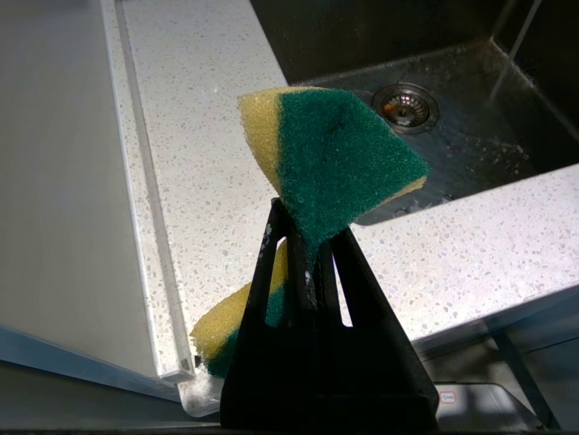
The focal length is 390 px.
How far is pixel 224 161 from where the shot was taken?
33.7 centimetres

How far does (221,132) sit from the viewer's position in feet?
1.143

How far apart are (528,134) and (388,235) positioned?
1.412 feet

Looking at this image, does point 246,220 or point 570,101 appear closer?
point 246,220

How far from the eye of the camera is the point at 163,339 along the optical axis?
26.7 cm

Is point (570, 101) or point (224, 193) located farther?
point (570, 101)

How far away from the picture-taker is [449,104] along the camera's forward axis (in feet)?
2.143

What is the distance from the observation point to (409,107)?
2.135 ft

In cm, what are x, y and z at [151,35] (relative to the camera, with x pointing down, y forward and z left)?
(-18.2, 39.1, 13.9)

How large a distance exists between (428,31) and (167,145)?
0.524 meters

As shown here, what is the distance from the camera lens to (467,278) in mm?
314

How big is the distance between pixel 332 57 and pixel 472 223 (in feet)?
1.368

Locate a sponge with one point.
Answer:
(338, 157)

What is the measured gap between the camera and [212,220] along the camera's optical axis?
31.5cm

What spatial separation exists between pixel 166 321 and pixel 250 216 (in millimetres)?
101

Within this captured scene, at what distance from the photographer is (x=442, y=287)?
0.310 meters

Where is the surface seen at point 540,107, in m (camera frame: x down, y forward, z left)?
(-0.173, 0.645, -0.394)
